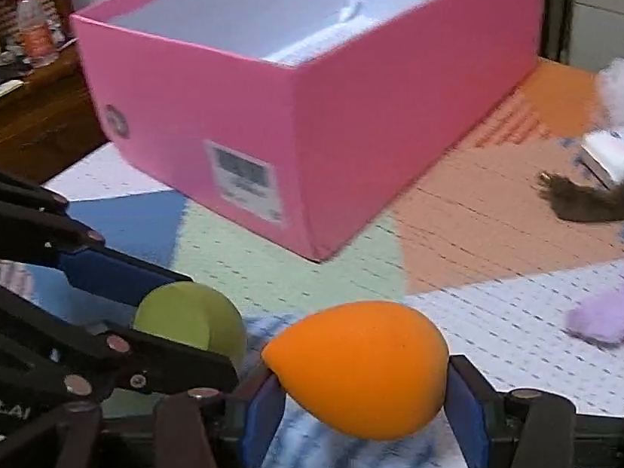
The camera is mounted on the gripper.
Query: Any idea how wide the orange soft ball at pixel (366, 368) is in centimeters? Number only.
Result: 4
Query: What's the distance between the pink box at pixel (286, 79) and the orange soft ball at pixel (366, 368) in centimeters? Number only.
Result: 13
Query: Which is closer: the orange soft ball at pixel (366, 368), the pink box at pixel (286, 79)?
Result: orange soft ball
